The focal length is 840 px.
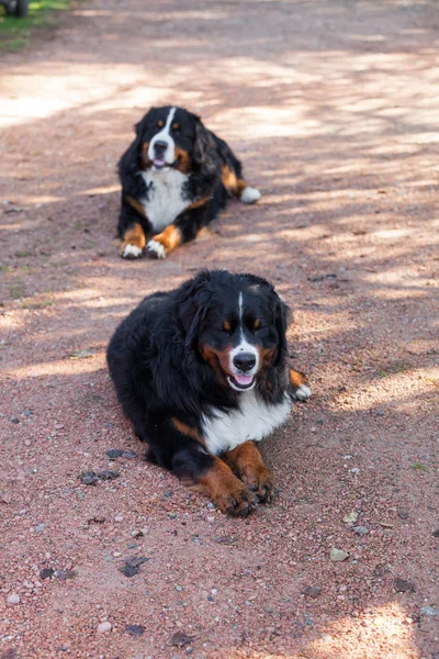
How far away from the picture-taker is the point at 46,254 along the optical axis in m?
7.38

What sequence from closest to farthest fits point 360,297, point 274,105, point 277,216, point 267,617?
point 267,617
point 360,297
point 277,216
point 274,105

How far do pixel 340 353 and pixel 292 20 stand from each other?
11.9 m

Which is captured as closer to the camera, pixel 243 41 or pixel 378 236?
pixel 378 236

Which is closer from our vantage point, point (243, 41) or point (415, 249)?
point (415, 249)

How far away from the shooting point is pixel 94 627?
11.3 feet

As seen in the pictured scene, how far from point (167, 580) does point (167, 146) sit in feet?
15.7

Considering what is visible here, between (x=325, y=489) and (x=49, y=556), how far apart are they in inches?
56.8

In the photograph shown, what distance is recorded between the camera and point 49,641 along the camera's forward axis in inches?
133

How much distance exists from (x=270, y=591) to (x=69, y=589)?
34.3 inches

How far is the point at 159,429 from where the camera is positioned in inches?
182

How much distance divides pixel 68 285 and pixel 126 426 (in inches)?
85.0

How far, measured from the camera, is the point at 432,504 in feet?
13.9

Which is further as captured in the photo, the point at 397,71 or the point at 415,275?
the point at 397,71

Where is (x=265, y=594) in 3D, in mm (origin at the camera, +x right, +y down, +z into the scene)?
(197, 1145, 3645)

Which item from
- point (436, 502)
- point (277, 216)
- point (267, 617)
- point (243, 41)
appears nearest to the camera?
point (267, 617)

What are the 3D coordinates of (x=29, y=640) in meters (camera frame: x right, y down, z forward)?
(-0.76, 1.25, 3.38)

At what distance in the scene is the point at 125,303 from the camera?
6445 millimetres

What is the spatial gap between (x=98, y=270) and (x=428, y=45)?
29.0 ft

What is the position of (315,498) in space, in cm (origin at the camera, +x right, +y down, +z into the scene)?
(49, 87, 434)

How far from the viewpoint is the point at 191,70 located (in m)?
12.9

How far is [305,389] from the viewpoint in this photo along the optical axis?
520 centimetres

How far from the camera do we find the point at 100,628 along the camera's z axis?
11.3ft
